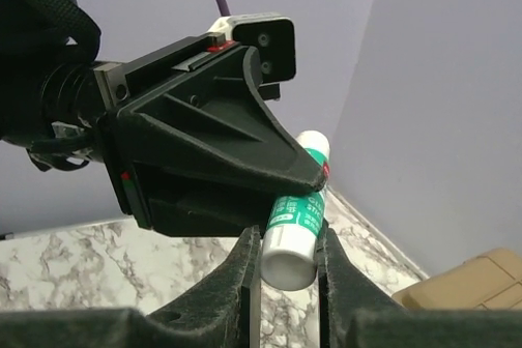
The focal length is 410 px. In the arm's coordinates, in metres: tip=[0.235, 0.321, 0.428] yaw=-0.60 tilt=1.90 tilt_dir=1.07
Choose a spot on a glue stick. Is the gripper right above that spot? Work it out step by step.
Glue stick: at (289, 269)
Going straight down, the gripper lands at: (295, 238)
Gap right in the picture ≈ -0.002 m
Gap up in the picture ≈ -0.021 m
Picture right, in the arm's axes = (cos(yaw), sin(yaw)) = (cos(-0.60), sin(-0.60)) = (0.825, -0.565)
Picture up, in the arm's axes = (-sin(yaw), cos(yaw)) = (0.565, 0.825)
Move = gap right × picture right + gap up × picture up = -0.002 × (0.825, -0.565) + (-0.021) × (0.565, 0.825) = (-0.014, -0.016) m
Goal = tip + move = (0.235, 0.321) + (-0.014, -0.016) = (0.221, 0.305) m
Distance to move = √((-0.014)² + (-0.016)²) = 0.021 m
Lined up (within 0.02 m)? 0.021 ≥ 0.02, so no
